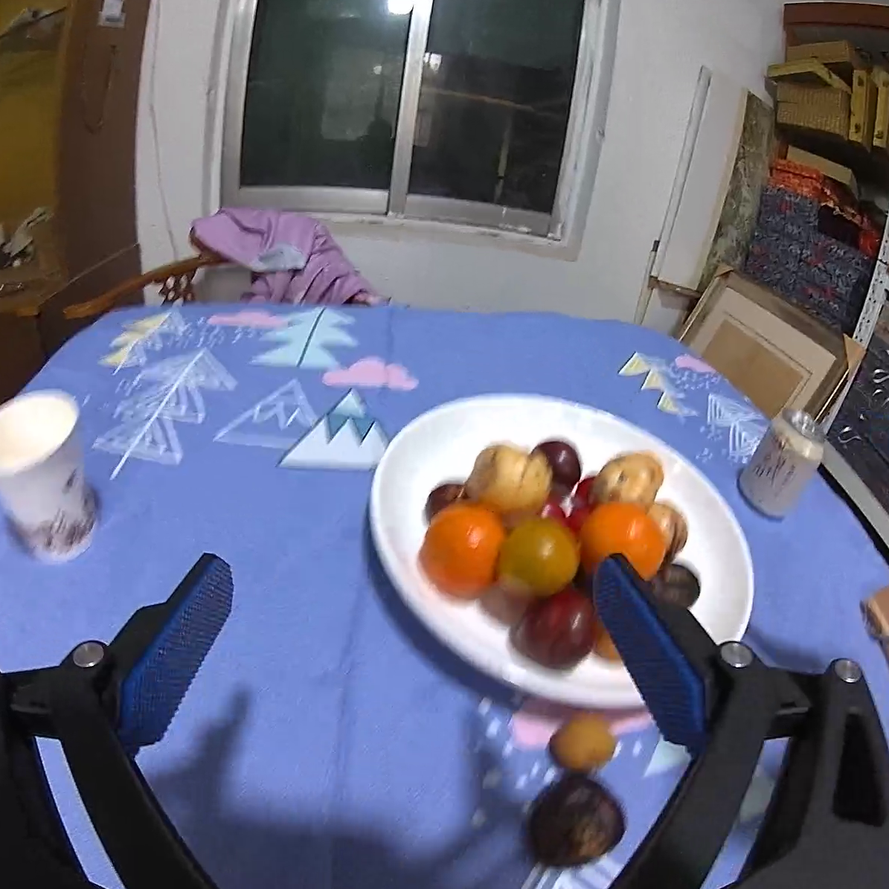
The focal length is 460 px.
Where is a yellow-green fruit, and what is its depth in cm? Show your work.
Position in the image: (538, 556)
Edges: (528, 593), (552, 518)
Size in pixels = √((552 - 528)² + (593 - 518)²) = 79 px
Real size ≈ 3.6 cm
Depth = focal length · real size / size in pixels = 460 · 3.6 / 79 = 21.0 cm
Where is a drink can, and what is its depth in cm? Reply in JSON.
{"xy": [782, 465], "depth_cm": 30.4}
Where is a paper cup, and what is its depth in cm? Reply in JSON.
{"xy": [40, 476], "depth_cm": 18.1}
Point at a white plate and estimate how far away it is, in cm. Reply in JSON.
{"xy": [419, 450], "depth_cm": 31.2}
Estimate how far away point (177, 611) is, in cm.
8.3
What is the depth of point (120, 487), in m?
0.28
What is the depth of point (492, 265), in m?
1.35
